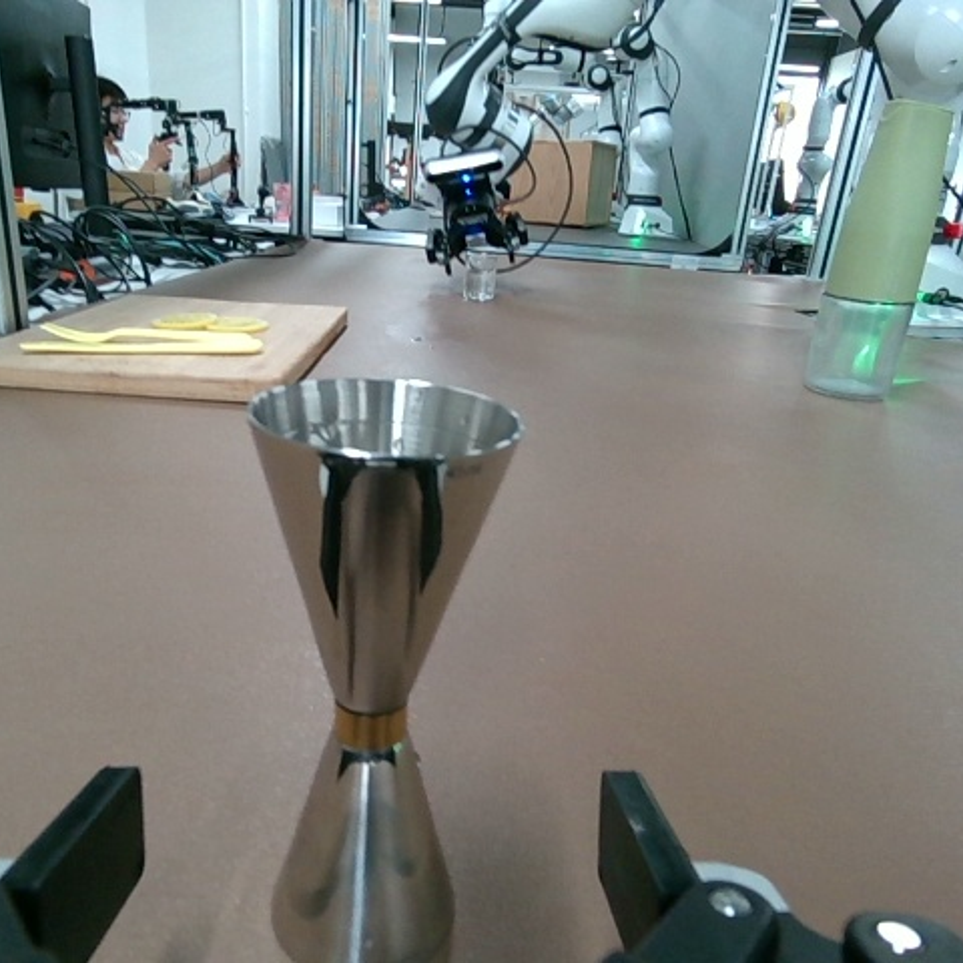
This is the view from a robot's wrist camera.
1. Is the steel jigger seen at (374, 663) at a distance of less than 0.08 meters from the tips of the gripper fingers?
Yes
